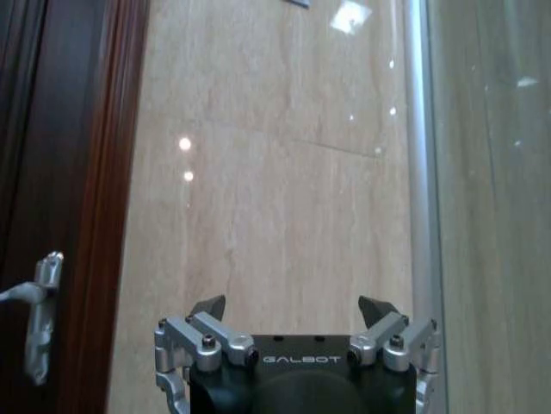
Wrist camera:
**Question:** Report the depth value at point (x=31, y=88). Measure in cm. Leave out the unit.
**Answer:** 45.6

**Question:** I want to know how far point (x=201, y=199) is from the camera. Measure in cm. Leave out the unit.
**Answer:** 40.8

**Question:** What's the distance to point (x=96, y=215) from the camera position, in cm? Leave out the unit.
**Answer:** 36.3

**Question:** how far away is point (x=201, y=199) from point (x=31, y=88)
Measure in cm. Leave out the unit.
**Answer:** 32.8

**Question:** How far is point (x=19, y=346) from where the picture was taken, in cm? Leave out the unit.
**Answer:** 41.0

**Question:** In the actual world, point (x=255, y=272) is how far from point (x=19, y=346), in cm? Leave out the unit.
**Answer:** 35.9

